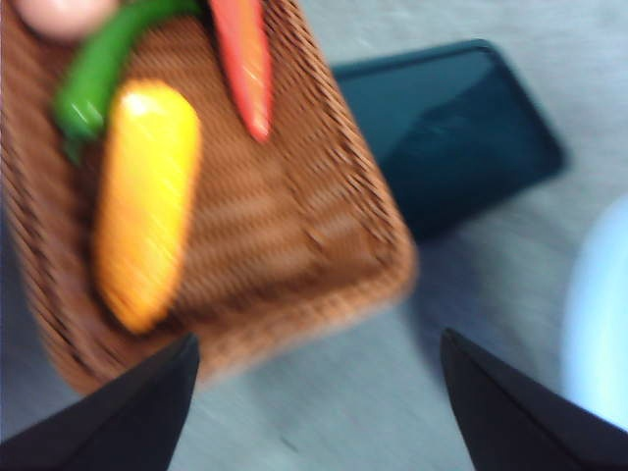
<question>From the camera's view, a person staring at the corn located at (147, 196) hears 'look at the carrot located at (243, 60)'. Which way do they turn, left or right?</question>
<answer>right</answer>
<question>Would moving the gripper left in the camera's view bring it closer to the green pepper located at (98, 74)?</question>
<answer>yes</answer>
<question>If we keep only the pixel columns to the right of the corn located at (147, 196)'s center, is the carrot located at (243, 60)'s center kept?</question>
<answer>yes</answer>
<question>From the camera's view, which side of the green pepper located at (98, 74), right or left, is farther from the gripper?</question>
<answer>left</answer>
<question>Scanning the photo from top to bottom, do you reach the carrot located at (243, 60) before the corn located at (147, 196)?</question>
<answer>yes</answer>
